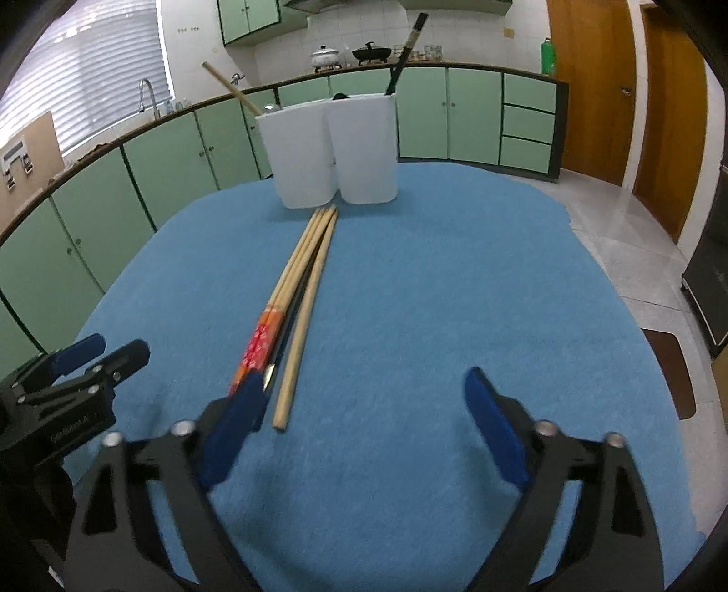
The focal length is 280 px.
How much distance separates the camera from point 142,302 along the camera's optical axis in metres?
0.230

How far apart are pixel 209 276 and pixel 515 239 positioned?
0.971 ft

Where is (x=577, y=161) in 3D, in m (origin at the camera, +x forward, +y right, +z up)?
(1.707, 1.875, 1.213)

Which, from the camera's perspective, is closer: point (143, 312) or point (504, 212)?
point (143, 312)

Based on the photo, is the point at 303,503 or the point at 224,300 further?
the point at 224,300

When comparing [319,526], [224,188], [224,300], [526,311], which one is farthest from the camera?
[224,188]

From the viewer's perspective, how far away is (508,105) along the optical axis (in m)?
1.301

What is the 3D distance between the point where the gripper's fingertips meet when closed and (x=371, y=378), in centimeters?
2.5

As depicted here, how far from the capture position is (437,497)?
101 mm

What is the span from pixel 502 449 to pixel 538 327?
4.63 inches

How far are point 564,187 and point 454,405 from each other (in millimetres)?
2105

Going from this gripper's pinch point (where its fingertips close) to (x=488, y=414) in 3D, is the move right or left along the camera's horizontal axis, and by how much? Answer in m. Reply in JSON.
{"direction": "right", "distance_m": 0.042}

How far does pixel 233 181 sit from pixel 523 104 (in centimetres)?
195.0

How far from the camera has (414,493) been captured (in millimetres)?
104

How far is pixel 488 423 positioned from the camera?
0.281ft

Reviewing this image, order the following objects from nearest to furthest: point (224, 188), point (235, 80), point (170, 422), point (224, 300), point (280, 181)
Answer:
point (170, 422) < point (224, 300) < point (280, 181) < point (224, 188) < point (235, 80)

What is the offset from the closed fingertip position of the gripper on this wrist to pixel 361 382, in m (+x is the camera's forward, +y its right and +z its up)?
(0.022, -0.003, -0.010)

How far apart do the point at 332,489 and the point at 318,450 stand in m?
0.022

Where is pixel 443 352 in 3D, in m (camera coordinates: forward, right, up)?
(0.159, 0.046, -0.032)

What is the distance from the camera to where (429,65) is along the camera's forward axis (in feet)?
4.226

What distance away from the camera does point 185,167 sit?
45.92 inches

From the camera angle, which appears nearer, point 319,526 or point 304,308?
point 319,526

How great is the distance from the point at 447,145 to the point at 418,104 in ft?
1.158

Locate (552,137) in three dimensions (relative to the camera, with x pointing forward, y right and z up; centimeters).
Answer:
(132.0, 125.0, 107.5)

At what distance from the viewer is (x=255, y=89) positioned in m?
1.488

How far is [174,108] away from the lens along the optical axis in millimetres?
1313

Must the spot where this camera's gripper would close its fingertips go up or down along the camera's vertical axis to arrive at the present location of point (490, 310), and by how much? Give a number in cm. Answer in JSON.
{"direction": "up", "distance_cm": 2.8}
